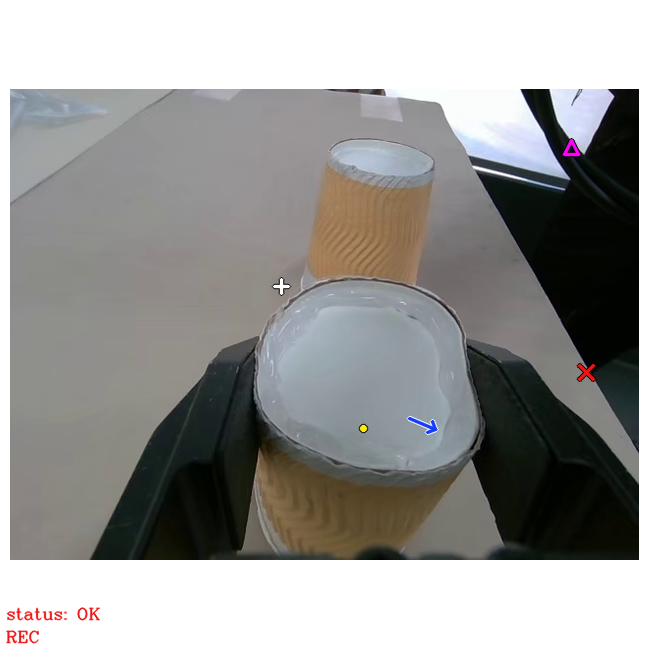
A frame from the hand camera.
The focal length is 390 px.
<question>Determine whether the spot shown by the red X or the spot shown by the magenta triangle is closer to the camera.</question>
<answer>spot shown by the magenta triangle</answer>
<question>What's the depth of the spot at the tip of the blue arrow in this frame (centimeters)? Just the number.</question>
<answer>7.7</answer>
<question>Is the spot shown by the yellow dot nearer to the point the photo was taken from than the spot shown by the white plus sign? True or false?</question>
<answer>True.</answer>
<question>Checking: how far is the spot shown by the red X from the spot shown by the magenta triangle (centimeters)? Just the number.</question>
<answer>11.6</answer>
